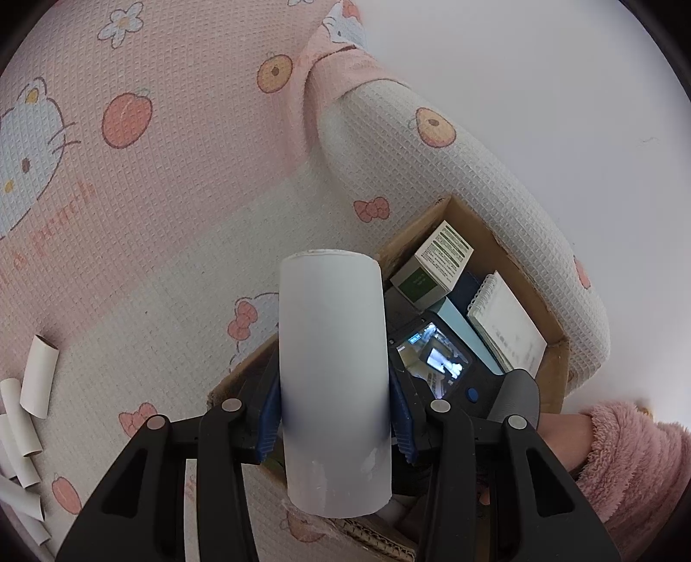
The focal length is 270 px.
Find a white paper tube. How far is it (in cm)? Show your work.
Position in the image: (332, 327)
Edges: (280, 386), (388, 381)
Span in pixels = √((388 - 280)² + (386 - 381)²) = 108 px
Real span ≈ 4.1 cm
Depth = focal length × real span / span in pixels = 270 × 4.1 / 108 = 10.2 cm
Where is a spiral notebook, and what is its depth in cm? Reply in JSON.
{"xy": [497, 314], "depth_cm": 24.6}
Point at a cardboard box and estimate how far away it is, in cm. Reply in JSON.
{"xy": [430, 274], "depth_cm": 22.4}
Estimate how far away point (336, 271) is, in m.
0.10
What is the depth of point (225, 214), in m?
0.34
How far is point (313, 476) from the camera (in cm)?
8.2
